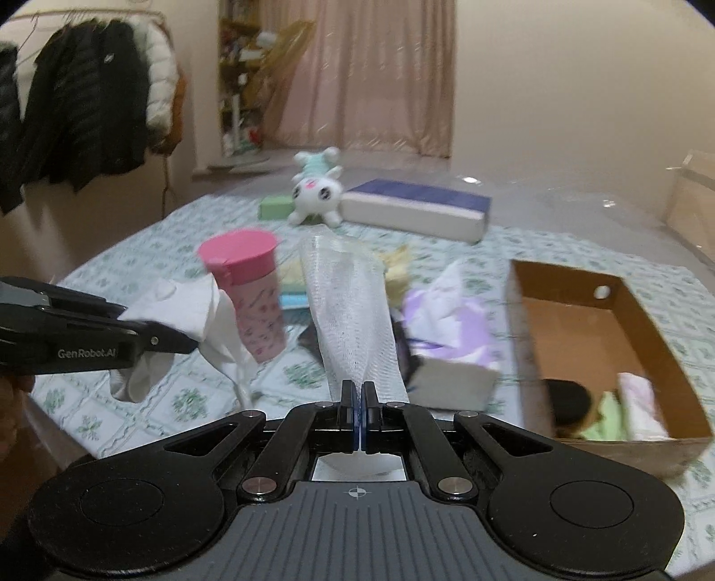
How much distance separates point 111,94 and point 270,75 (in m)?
1.104

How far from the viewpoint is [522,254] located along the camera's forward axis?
2.095 feet

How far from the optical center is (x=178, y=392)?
327 mm

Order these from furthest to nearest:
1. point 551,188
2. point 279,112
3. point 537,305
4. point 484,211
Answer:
point 279,112 > point 551,188 > point 484,211 > point 537,305

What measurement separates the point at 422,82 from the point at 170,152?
1.566m

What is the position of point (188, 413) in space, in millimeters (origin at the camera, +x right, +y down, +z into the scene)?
(-175, 109, 303)

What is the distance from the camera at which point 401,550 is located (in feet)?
0.142

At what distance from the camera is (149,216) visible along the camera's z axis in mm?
1521

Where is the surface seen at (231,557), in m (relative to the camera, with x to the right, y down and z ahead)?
(-0.020, 0.039, 0.039)

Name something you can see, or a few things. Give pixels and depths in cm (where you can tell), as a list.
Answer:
- purple cloth [476,328]: 31.6 cm
- grey box [452,385]: 29.2 cm
- brown cardboard box [635,313]: 37.3 cm
- translucent white mesh pouch [349,309]

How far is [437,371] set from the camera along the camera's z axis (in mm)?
287

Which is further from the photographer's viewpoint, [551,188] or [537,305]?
[551,188]

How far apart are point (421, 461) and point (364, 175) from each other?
1387 mm

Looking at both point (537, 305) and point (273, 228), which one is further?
point (273, 228)

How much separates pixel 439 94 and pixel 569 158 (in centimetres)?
97.1

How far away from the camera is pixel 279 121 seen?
214.4cm

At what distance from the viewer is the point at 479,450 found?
7.4 centimetres

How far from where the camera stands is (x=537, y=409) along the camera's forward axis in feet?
0.843
